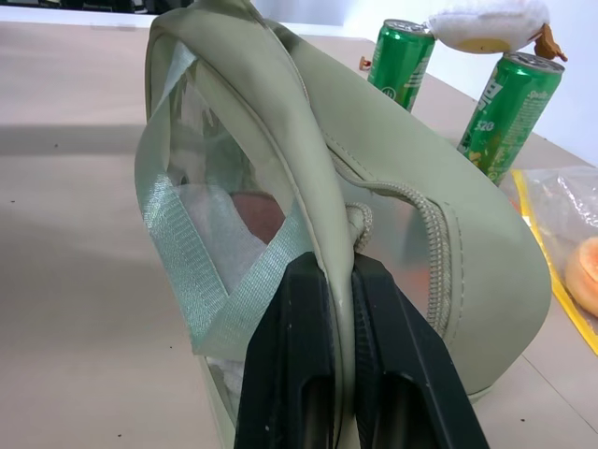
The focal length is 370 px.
Taking depth into account, the spot at pixel (585, 159) and the pouch seen at (449, 253) are 23.0 inches apart.
The 3D distance between the spot at pixel (424, 61) and the curved zipper track seen at (432, 234) comes to 13.5 inches.
In this image, the depth of the spot at pixel (558, 143) is roughly 21.4 inches.
From where the picture was taken, the curved zipper track seen at (432, 234) is about 3.4 inches away.
From the camera's viewpoint, the farther of the spot at pixel (511, 138) and the pouch seen at (449, 253) is the spot at pixel (511, 138).
